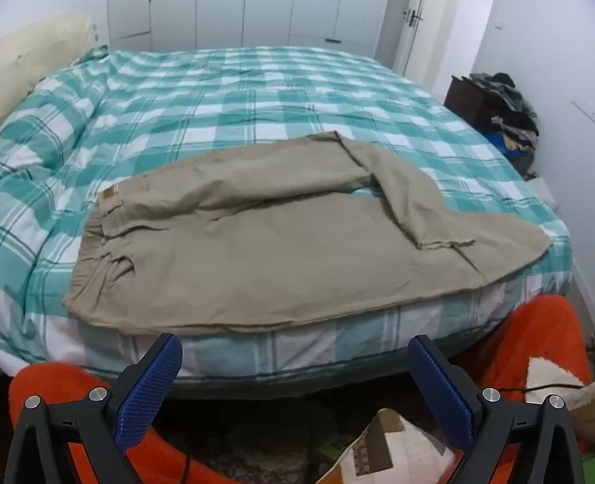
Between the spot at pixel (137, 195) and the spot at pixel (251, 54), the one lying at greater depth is the spot at pixel (251, 54).
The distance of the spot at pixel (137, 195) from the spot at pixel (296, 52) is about 135.8cm.
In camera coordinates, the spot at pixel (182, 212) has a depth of 41.0cm.
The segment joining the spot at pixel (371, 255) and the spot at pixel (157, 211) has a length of 33.7cm.
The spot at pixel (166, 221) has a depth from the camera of 39.6cm.
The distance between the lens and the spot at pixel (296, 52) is 128.6cm.
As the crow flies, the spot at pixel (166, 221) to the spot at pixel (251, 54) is 127.5cm.
